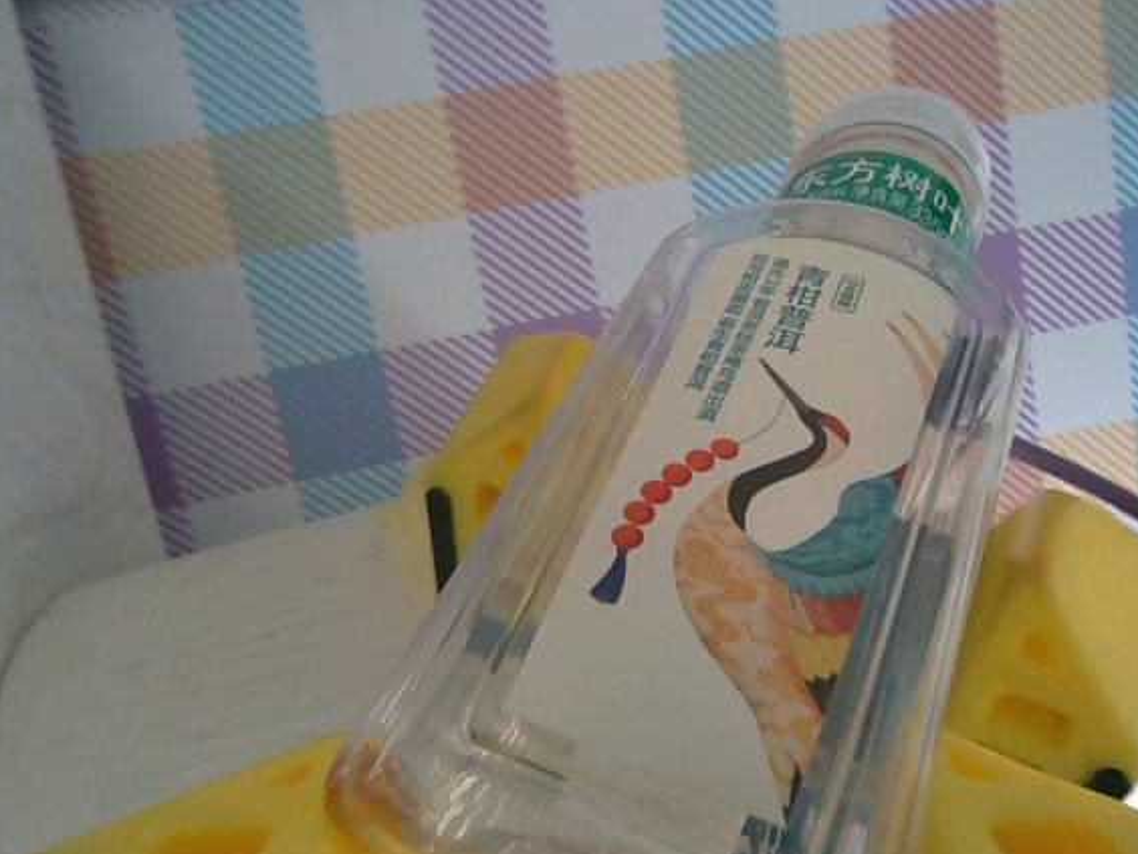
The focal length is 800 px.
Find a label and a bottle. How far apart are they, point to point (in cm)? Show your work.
Label: at (693, 641), depth ≈ 7.4 cm
Bottle: at (648, 741), depth ≈ 7.0 cm
Gap across the image ≈ 0.9 cm
Depth gap = 7.4 - 7.0 = 0.4 cm
Total distance = √(gap across the image² + depth gap²) = √(0.9² + 0.4²) = 1.0 cm
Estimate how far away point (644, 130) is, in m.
0.61
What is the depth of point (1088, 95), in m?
0.64
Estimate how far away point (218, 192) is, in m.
0.58
